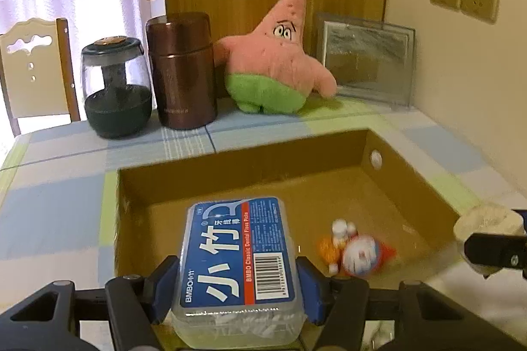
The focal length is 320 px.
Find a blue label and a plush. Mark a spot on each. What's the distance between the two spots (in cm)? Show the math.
Blue label: at (236, 261), depth ≈ 14.0 cm
Plush: at (272, 75), depth ≈ 52.3 cm
Difference in the image plane ≈ 22.8 cm
Depth difference = 52.3 - 14.0 = 38.3 cm
Total distance = √(difference in the image plane² + depth difference²) = √(22.8² + 38.3²) = 44.6 cm
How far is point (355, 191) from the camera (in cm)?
41.5
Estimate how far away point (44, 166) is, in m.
0.47
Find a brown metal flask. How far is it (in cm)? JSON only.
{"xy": [178, 40], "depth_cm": 47.3}
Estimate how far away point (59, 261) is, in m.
0.32
